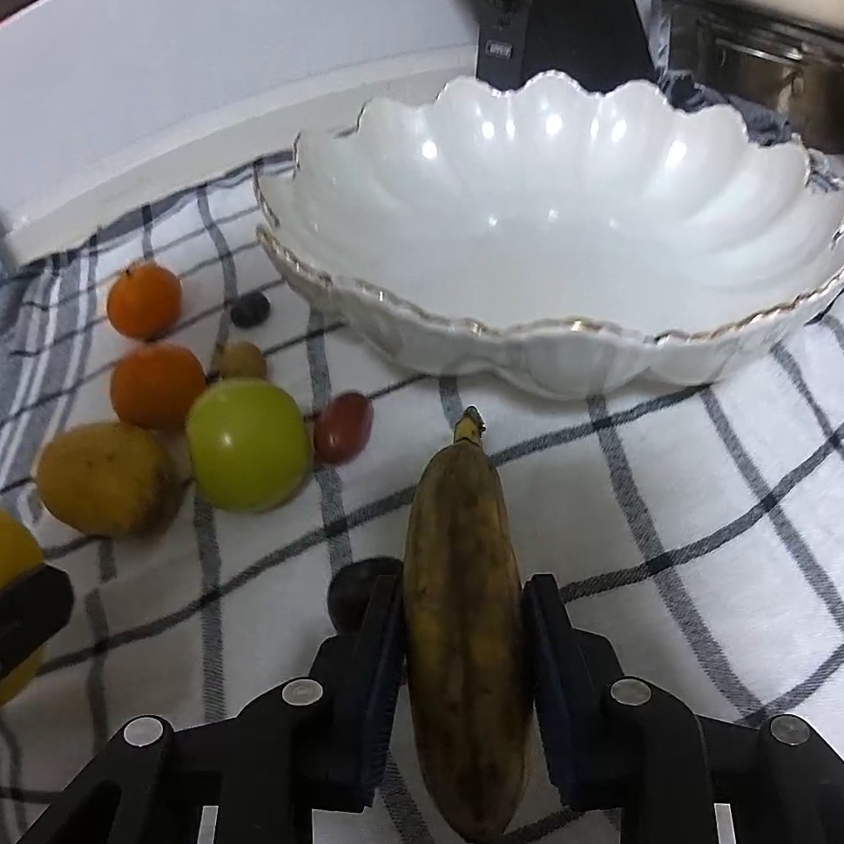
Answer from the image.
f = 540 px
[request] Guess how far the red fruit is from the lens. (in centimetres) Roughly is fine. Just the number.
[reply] 20
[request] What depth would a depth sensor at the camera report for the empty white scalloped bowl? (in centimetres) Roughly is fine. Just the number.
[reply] 14
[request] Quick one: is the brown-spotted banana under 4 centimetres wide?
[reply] yes
